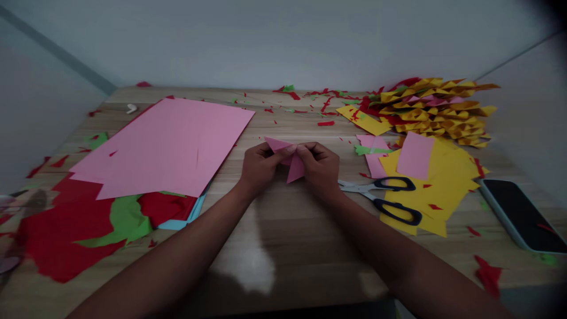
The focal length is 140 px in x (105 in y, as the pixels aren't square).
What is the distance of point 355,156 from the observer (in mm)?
313

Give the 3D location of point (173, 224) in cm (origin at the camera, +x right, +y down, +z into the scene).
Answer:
(-17.3, 13.9, 21.7)

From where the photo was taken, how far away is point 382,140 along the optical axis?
0.340m

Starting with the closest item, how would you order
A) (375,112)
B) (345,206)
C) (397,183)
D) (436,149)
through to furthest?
1. (345,206)
2. (397,183)
3. (436,149)
4. (375,112)

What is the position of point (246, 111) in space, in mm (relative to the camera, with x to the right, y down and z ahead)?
(-97, -161, 363)

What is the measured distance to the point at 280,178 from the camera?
0.275 meters

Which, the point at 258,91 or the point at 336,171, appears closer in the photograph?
the point at 336,171

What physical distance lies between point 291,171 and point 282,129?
165 millimetres

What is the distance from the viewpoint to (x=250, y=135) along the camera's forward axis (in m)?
0.329

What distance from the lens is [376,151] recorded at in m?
0.316

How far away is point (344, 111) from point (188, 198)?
457 millimetres

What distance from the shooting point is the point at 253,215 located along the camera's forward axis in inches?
9.30

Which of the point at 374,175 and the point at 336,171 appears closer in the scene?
the point at 336,171

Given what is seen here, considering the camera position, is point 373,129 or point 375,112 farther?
point 375,112

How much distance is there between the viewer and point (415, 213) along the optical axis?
24.6 centimetres

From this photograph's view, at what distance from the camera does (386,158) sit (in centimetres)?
30.9

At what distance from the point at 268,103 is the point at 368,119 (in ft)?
0.919

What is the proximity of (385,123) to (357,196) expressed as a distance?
0.280 meters

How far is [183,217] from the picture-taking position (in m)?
0.226

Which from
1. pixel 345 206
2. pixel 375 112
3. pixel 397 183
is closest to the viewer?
pixel 345 206

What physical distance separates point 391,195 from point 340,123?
24.4 cm

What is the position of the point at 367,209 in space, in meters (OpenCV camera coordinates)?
(0.154, 0.126, 0.253)

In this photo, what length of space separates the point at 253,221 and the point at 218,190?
10.0cm
